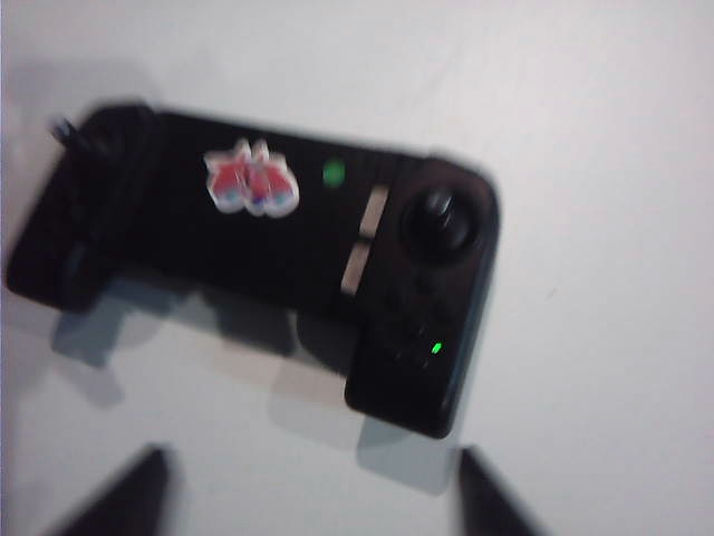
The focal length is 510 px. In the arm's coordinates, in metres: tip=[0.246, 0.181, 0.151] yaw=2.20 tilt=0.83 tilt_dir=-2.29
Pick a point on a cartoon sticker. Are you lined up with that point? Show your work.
Cartoon sticker: pixel (253, 181)
Going straight down, the gripper lands at: (399, 435)
Gap right in the image ≈ -0.068 m
Gap up in the image ≈ 0.106 m
Image right, in the arm's axes = (cos(yaw), sin(yaw)) = (cos(2.20), sin(2.20)) = (-0.589, 0.808)
Image up, in the arm's axes = (-sin(yaw), cos(yaw)) = (-0.808, -0.589)
Move = gap right × image right + gap up × image up = -0.068 × (-0.589, 0.808) + 0.106 × (-0.808, -0.589) = (-0.046, -0.117) m
Goal = tip + move = (0.246, 0.181) + (-0.046, -0.117) = (0.200, 0.064) m
Distance to move = √((-0.046)² + (-0.117)²) = 0.126 m
Lined up (within 0.02 m)? 0.126 ≥ 0.02, so no
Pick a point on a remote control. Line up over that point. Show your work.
Remote control: pixel (373, 239)
Going straight down, the gripper lands at: (399, 435)
Gap right in the image ≈ -0.012 m
Gap up in the image ≈ 0.074 m
Image right, in the arm's axes = (cos(yaw), sin(yaw)) = (cos(2.20), sin(2.20)) = (-0.589, 0.808)
Image up, in the arm's axes = (-sin(yaw), cos(yaw)) = (-0.808, -0.589)
Move = gap right × image right + gap up × image up = -0.012 × (-0.589, 0.808) + 0.074 × (-0.808, -0.589) = (-0.053, -0.053) m
Goal = tip + move = (0.246, 0.181) + (-0.053, -0.053) = (0.193, 0.128) m
Distance to move = √((-0.053)² + (-0.053)²) = 0.075 m
Already lined up (within 0.02 m)? 0.075 ≥ 0.02, so no
